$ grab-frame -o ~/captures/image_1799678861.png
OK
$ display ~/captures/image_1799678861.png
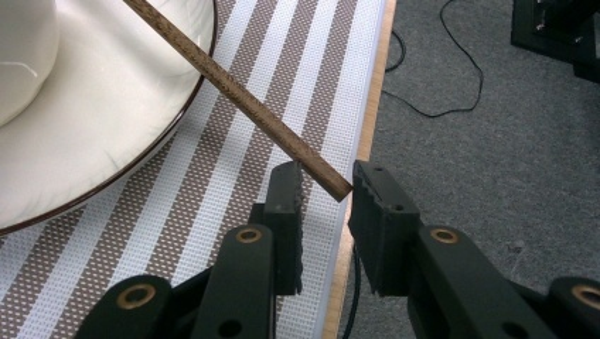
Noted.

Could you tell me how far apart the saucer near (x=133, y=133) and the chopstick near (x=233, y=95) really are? about 2.4 inches
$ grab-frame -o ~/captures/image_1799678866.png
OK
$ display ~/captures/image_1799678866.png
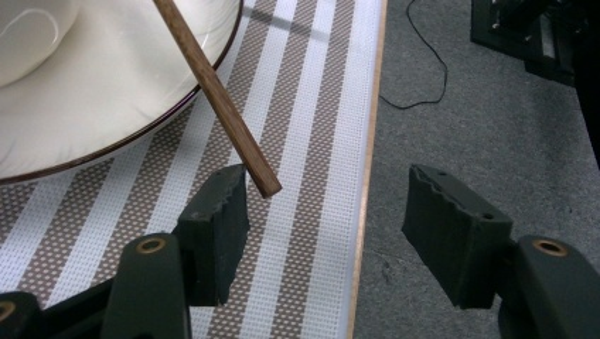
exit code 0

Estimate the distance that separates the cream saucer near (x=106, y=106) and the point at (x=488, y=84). about 49.1 inches
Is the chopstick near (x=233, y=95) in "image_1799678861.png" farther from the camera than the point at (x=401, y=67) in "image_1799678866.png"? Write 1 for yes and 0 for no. 0
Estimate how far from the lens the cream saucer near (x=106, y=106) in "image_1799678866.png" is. about 5.0 inches
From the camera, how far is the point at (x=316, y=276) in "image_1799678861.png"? about 5.0 inches
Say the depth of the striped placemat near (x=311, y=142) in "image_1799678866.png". about 5.8 inches
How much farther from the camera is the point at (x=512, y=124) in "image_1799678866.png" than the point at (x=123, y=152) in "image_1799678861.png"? 35.9 inches
